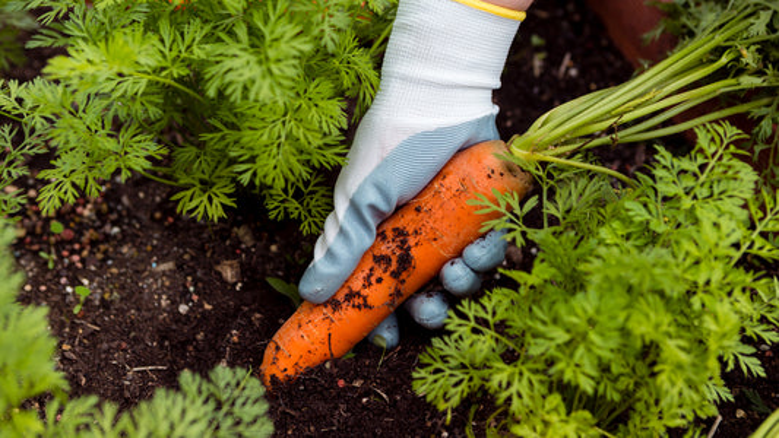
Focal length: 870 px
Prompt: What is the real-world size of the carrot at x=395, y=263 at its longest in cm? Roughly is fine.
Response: 18 centimetres.

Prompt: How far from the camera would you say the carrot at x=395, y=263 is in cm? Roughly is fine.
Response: 47 centimetres.

